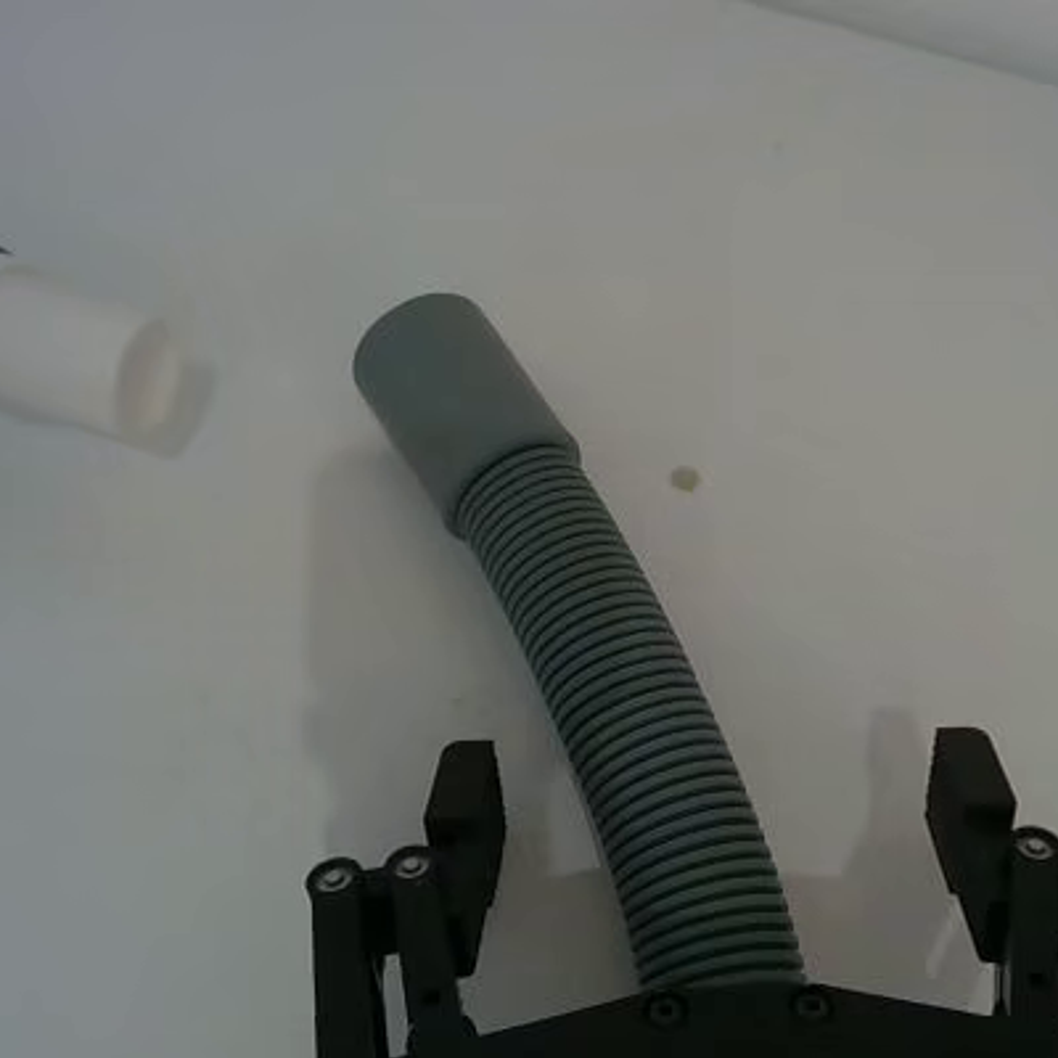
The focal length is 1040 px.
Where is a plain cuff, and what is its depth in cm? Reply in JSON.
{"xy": [443, 376], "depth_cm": 18.1}
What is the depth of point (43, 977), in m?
0.15
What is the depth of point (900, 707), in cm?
18.2
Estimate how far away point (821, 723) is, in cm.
17.9
